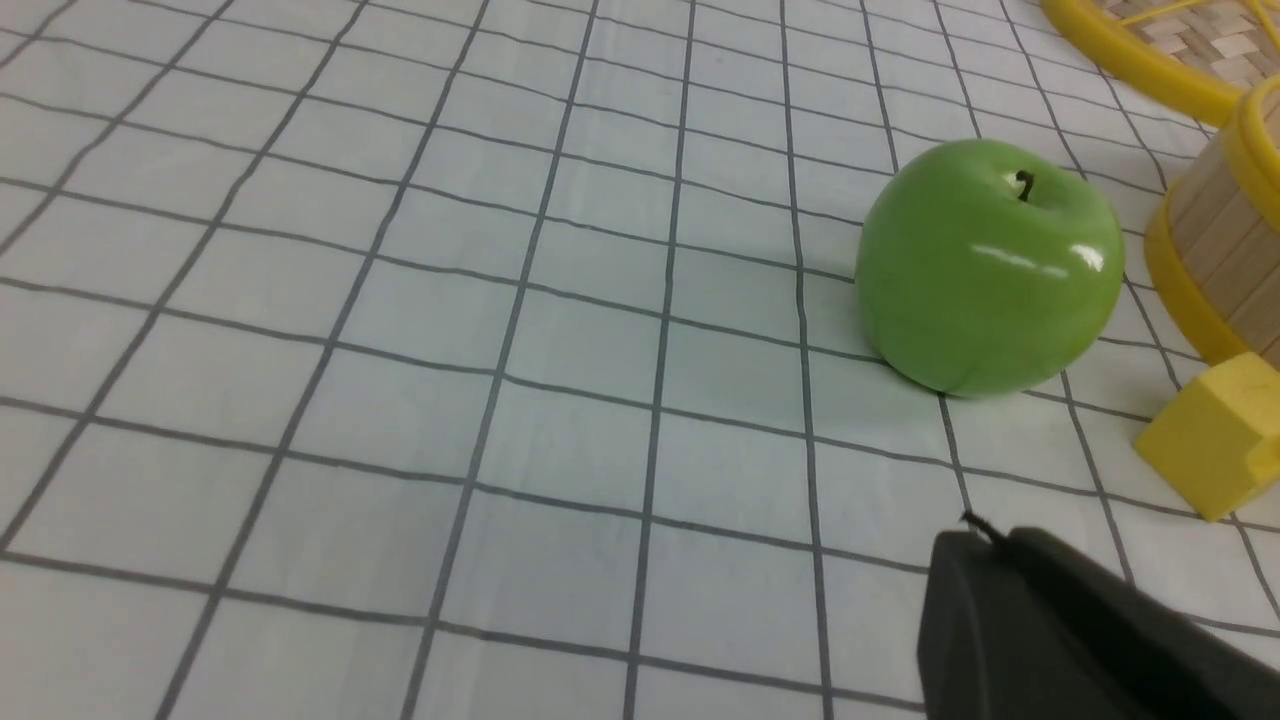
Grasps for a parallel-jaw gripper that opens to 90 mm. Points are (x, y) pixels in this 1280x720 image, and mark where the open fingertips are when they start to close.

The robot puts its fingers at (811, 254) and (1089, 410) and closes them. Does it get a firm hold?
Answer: No

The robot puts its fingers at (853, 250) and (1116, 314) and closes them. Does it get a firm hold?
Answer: Yes

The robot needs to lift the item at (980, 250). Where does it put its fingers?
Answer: [[856, 205], [1116, 346]]

